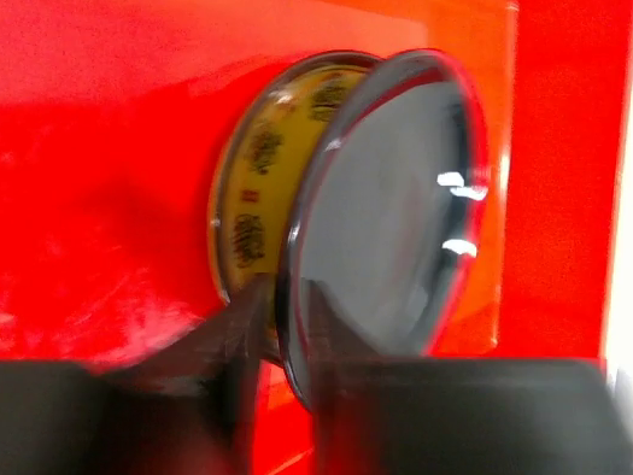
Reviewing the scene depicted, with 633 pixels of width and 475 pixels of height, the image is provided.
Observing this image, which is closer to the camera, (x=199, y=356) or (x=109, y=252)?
(x=199, y=356)

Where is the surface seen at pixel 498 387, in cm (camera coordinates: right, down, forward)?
(1.3, 1.0, 3.3)

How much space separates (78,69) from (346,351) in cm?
13.2

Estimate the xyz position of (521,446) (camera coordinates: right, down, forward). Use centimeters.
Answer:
(1.3, 1.4, 3.1)

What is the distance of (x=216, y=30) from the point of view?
7.21 inches

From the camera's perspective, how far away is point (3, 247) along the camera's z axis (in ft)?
0.480

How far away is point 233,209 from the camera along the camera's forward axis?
17.1cm

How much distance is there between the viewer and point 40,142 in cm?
14.9

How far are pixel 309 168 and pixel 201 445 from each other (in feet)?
0.287

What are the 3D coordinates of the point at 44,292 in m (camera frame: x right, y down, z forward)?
(-0.092, 0.019, 0.156)

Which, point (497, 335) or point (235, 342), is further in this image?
point (497, 335)

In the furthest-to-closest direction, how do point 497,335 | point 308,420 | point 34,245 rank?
point 497,335
point 308,420
point 34,245

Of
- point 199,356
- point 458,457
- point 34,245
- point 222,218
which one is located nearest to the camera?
point 458,457

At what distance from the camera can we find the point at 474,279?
339mm

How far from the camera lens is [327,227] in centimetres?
15.7

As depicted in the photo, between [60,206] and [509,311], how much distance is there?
31.7 cm

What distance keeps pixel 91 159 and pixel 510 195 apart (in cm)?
28.5

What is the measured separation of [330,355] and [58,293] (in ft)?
0.390

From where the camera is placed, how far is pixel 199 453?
0.229 feet

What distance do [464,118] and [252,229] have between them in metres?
0.101

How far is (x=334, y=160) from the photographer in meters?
0.149

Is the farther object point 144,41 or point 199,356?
point 144,41

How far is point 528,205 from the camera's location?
1.107ft
